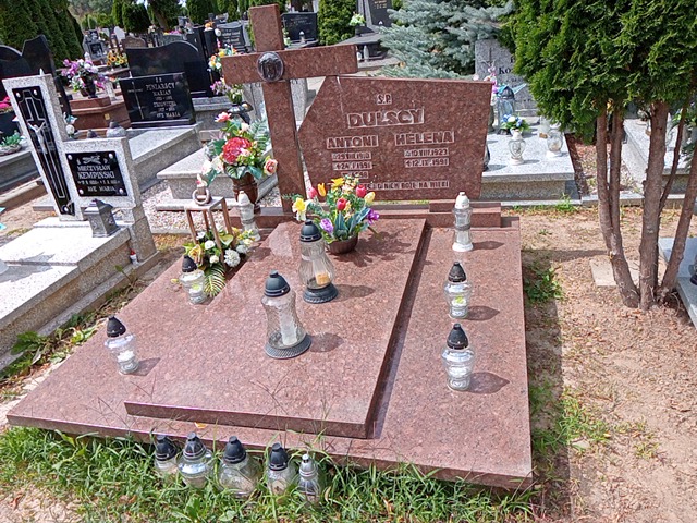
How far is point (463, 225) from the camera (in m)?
2.853
